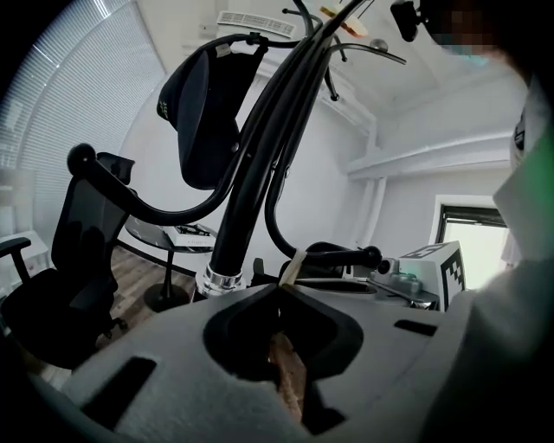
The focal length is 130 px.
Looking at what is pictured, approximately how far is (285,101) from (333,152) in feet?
6.36

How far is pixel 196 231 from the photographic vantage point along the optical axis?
775 mm

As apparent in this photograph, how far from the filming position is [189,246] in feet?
2.17

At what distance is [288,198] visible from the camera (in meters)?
1.57

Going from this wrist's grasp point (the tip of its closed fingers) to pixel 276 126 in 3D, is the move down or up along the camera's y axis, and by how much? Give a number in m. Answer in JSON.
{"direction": "up", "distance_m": 0.142}

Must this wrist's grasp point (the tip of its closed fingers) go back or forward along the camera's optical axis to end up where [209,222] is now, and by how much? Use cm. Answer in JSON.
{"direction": "forward", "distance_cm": 128.1}

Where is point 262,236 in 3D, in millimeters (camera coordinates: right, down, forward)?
(-172, 199, 1534)

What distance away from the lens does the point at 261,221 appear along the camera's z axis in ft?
4.96

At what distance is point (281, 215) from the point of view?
1.57 meters

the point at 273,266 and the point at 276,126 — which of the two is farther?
the point at 273,266

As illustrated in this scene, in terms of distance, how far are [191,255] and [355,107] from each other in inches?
111.17

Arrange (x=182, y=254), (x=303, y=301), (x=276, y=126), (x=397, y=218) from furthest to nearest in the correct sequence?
(x=182, y=254) > (x=397, y=218) > (x=276, y=126) > (x=303, y=301)

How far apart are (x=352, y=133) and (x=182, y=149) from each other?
8.016ft

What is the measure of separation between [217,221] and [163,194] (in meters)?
0.76

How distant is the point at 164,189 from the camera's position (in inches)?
48.30

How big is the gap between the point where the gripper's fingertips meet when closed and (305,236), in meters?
1.62

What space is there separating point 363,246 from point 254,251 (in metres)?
1.31

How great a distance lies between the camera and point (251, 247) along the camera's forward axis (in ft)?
4.98

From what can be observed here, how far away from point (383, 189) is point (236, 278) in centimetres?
186.0

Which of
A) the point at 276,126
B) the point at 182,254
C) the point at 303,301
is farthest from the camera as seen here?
the point at 182,254

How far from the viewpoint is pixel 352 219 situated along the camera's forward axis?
183.2 centimetres

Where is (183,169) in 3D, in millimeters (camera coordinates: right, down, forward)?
(-78, -42, 91)

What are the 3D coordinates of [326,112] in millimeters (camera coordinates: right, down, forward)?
(746, -1630, 1567)

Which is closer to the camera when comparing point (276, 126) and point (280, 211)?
point (276, 126)

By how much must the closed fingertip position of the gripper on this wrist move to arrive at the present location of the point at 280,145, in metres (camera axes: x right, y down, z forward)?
(-0.004, -0.124, 0.004)

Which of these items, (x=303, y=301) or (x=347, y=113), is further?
(x=347, y=113)

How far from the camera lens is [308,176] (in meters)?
1.61
